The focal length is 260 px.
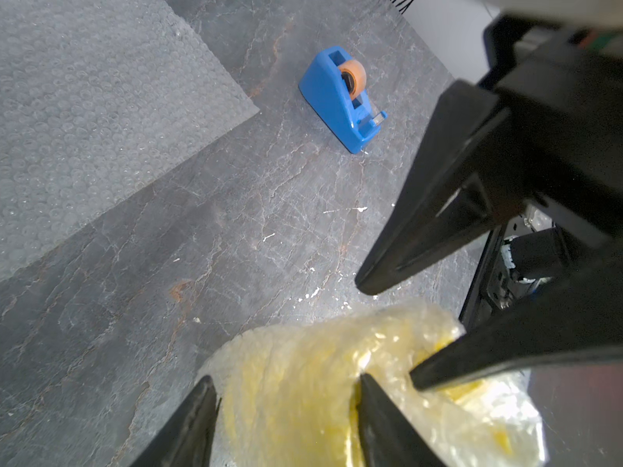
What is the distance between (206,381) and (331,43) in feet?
1.517

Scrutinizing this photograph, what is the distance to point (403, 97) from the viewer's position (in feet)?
1.495

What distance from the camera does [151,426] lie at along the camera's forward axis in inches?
7.07

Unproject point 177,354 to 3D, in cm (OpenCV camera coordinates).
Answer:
(-10.8, 9.2, 20.0)

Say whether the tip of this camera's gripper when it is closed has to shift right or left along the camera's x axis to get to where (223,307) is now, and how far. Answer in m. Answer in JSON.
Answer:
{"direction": "left", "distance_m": 0.070}

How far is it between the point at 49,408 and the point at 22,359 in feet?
0.118

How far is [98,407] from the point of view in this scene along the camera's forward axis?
0.551 ft

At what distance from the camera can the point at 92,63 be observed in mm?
231

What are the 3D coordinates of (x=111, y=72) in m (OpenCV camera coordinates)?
(-0.196, -0.148, 0.238)

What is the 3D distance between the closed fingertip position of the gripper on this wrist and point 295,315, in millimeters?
164

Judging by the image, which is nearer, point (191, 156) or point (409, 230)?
point (409, 230)

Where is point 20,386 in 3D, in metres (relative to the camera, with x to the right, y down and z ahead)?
(-0.192, 0.095, 0.152)

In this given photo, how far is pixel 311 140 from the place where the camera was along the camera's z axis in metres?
0.334

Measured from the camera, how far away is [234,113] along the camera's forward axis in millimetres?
290

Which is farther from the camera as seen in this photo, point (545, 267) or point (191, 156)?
point (545, 267)

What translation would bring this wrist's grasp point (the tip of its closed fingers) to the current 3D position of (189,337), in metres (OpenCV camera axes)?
(-0.092, 0.030, 0.113)

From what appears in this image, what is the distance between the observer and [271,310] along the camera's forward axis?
0.247 meters

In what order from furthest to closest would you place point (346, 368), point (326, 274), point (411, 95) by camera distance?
point (411, 95), point (326, 274), point (346, 368)

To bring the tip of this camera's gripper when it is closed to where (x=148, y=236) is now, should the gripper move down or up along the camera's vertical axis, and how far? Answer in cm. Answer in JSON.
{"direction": "up", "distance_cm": 4.9}

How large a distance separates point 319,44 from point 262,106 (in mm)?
164

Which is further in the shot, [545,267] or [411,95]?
[411,95]

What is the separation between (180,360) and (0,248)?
0.491 feet

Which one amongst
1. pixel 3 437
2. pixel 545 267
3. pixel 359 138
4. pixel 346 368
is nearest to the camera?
pixel 346 368

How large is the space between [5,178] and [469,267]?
52.2 cm

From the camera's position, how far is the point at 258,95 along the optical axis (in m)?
0.315

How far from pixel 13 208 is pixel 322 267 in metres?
0.266

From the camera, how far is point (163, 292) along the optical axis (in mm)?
207
